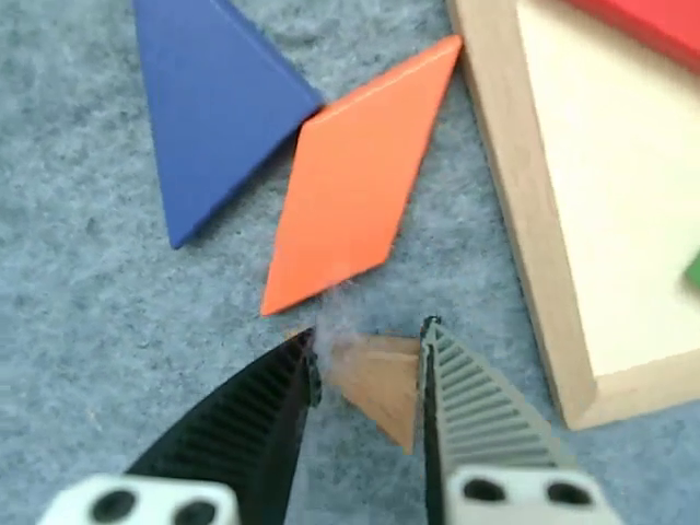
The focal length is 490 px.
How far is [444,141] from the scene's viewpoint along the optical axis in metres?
0.11

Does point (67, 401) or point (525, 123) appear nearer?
point (525, 123)

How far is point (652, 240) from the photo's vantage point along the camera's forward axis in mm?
113

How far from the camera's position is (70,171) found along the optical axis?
0.11 m

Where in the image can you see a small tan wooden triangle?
[381,383]

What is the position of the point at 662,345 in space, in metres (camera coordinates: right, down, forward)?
(0.078, 0.020, 0.123)

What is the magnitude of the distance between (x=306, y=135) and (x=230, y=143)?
0.050 ft

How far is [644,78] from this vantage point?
98 mm

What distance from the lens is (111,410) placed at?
0.453ft

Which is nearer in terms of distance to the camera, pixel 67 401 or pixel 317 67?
pixel 317 67

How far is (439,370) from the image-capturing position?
0.347 feet

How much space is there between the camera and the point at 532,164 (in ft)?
0.33

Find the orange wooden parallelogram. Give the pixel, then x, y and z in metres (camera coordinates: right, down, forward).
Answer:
[356, 182], at (0.001, -0.017, 0.101)

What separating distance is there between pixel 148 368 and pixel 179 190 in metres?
0.06

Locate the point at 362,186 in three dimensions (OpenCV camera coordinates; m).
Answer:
(0.003, -0.016, 0.102)

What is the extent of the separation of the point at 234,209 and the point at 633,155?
0.09m

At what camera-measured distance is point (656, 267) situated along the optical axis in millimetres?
116

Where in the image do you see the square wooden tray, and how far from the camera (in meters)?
(525, 220), 0.105 meters

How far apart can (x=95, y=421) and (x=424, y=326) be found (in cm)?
9.6

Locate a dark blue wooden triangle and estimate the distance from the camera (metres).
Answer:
(208, 98), 0.095 metres

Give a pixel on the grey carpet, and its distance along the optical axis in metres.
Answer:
(98, 295), 0.123 metres
